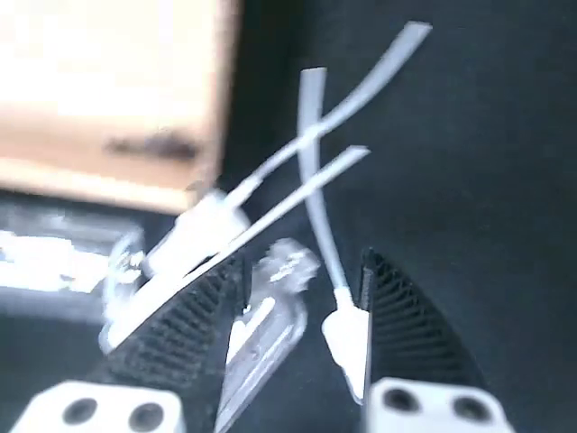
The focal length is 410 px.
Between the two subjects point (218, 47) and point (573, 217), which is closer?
point (218, 47)

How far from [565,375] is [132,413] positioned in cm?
21.4

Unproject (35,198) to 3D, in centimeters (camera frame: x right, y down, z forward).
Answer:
(-10.3, -0.5, 17.1)

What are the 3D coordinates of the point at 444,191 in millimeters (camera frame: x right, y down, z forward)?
(69, -8, 177)

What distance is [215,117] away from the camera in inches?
4.89

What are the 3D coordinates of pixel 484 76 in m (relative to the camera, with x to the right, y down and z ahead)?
(0.082, -0.055, 0.167)

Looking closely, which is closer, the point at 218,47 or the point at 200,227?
the point at 218,47

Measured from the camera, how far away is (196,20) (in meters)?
0.158

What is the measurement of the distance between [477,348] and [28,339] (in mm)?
208

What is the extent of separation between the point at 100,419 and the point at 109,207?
0.378 ft

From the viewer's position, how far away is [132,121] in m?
0.165

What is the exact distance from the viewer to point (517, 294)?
0.190 metres

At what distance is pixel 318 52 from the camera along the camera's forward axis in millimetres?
163

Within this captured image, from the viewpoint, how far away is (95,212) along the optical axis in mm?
173

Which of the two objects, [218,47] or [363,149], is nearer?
[218,47]

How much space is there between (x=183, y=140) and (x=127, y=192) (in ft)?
0.168

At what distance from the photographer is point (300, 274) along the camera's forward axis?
0.594ft

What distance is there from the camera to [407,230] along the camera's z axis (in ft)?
0.594

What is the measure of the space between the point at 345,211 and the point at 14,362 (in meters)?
0.166

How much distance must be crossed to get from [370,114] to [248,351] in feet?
0.384

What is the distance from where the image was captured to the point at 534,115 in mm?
171
